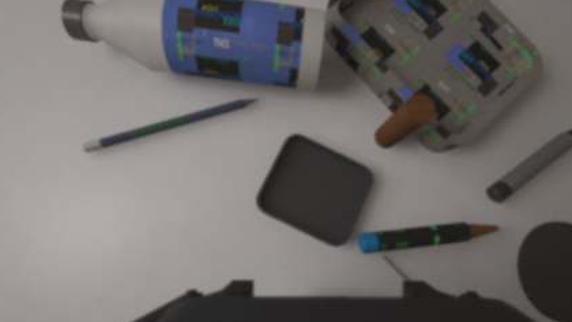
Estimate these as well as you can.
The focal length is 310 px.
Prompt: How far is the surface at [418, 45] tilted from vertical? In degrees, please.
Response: 90°

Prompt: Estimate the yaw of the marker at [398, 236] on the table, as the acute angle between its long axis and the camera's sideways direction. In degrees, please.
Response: 5°

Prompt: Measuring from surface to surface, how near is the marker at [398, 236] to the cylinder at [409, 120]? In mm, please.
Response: 71 millimetres

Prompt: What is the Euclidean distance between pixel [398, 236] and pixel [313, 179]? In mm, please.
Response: 83 millimetres

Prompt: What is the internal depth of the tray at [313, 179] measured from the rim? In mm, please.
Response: 8 millimetres

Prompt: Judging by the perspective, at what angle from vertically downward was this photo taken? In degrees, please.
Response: 13°

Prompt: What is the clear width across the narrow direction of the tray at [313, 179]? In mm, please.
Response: 68 millimetres

